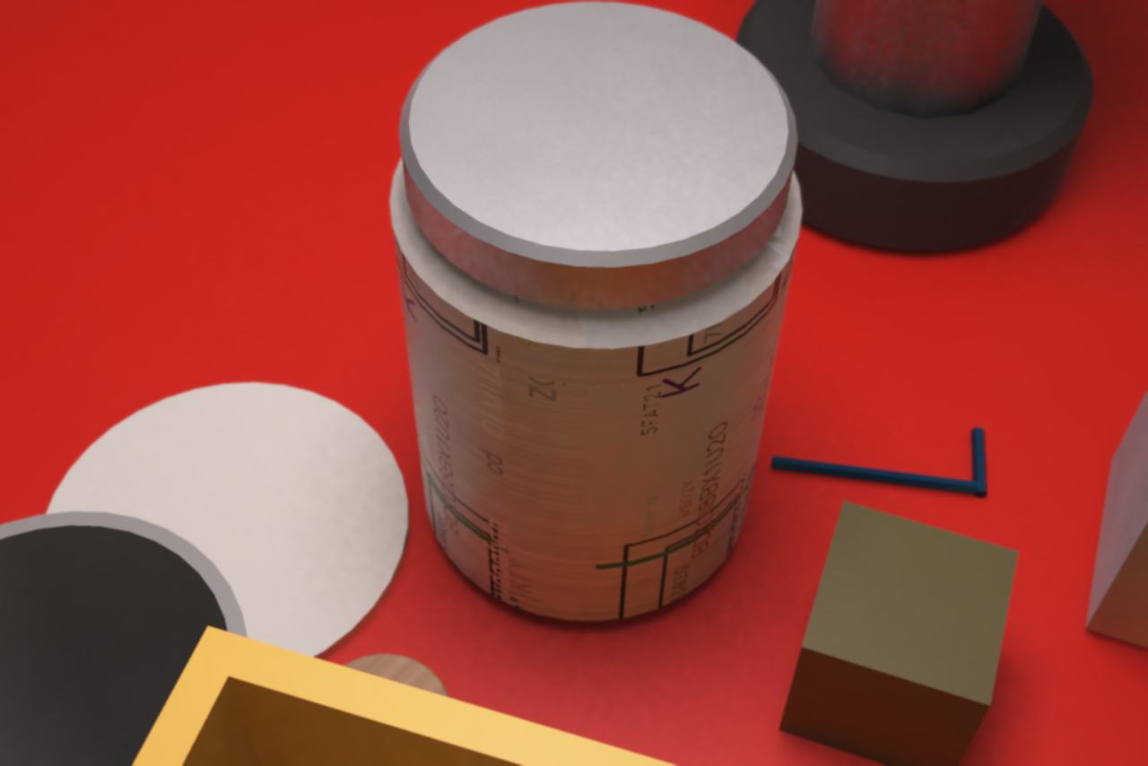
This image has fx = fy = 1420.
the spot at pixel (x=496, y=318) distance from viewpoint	26.3 cm
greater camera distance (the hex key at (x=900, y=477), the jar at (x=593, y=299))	the hex key
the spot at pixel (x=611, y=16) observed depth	29.1 cm
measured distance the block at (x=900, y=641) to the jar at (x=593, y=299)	10.4 cm
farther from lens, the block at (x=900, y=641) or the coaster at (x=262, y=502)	the coaster
